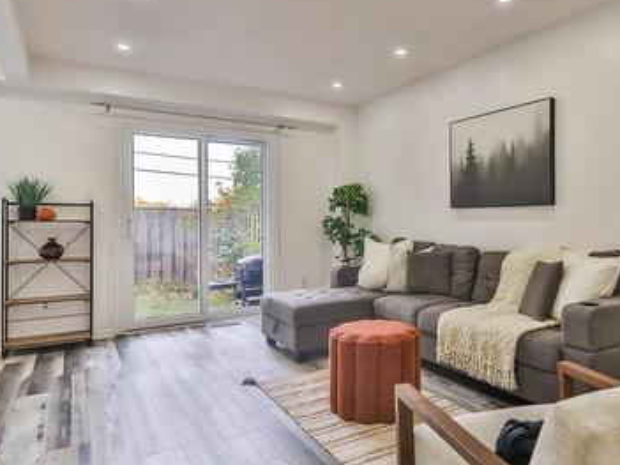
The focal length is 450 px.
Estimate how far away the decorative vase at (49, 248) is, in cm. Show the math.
Opposite edges: (38, 249), (64, 249)
Real span ≈ 22.5 cm
Span in pixels = 64 − 38 = 26 px
Distance = focal length × real span / span in pixels = 450 × 22.5 / 26 = 389.4 cm
